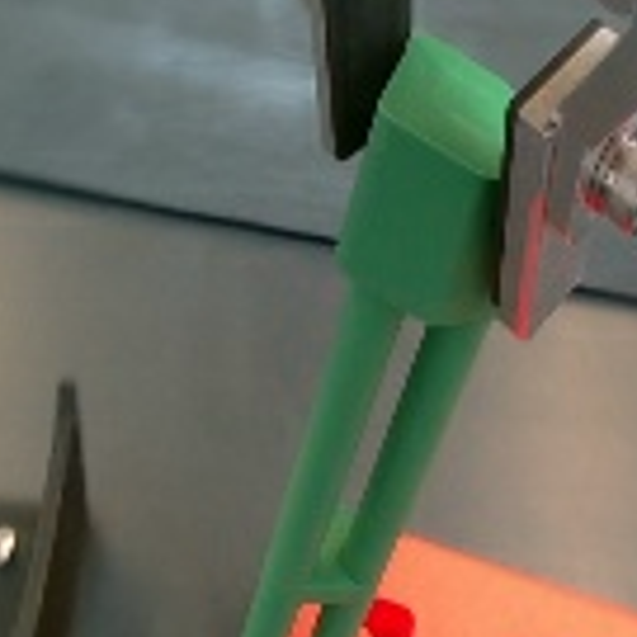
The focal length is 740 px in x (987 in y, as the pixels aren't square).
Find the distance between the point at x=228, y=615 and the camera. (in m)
about 0.347 m
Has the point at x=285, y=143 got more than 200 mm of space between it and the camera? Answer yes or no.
yes
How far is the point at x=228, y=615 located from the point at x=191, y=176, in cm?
about 21.7 cm
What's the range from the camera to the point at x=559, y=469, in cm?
about 41.8 cm
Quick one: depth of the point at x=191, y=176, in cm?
about 47.7 cm
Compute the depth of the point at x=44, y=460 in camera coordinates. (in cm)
about 37.8 cm
